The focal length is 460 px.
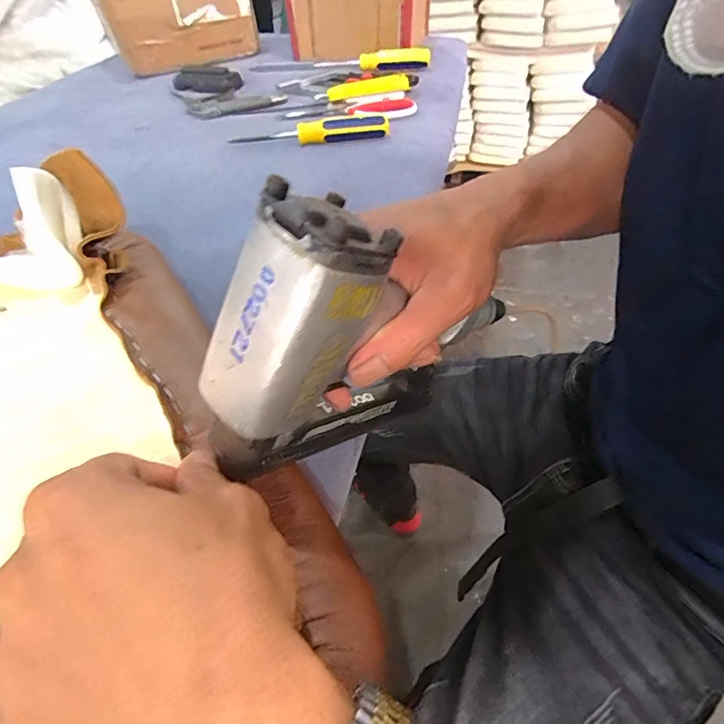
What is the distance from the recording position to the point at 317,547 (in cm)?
20.1

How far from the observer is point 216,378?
0.587ft

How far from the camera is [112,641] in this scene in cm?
11.1

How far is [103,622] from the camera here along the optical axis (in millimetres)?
113

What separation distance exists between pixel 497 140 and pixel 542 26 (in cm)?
39.5

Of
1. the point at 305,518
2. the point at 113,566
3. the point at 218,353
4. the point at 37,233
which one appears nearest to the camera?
the point at 113,566

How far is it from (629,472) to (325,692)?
38.1 cm

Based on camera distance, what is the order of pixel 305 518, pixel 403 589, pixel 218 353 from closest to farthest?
pixel 218 353, pixel 305 518, pixel 403 589

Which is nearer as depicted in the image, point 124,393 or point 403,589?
point 124,393

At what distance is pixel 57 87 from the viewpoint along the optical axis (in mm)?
797

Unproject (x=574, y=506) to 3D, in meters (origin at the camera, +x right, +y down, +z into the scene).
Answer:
(0.191, 0.130, 0.416)

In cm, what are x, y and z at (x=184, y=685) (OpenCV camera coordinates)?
(-3.9, 7.1, 10.2)

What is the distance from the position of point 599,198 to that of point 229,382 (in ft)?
0.832

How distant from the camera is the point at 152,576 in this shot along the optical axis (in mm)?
118

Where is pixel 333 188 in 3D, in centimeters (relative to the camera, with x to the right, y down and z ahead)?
(-3.2, -19.2, 51.1)

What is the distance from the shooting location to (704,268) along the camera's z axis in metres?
0.238

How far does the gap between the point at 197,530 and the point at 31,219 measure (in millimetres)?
276

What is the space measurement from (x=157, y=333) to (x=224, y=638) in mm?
224

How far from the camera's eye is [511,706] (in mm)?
363

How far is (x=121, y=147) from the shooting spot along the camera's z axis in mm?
594

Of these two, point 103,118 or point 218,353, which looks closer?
point 218,353

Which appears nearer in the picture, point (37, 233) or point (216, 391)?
point (216, 391)

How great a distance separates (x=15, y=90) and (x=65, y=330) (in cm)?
144.9
